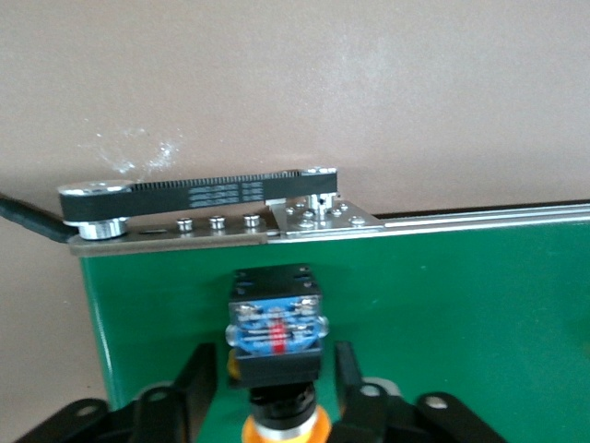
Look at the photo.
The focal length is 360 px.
1. Which is nearer in depth, the spot at (48, 209) or the orange button at pixel (276, 331)?
The orange button at pixel (276, 331).
2. Which is nearer in depth, the spot at (223, 212) or the spot at (406, 174)?
The spot at (223, 212).
3. Which is nearer in depth, the spot at (261, 319) or the spot at (386, 108)?
The spot at (261, 319).
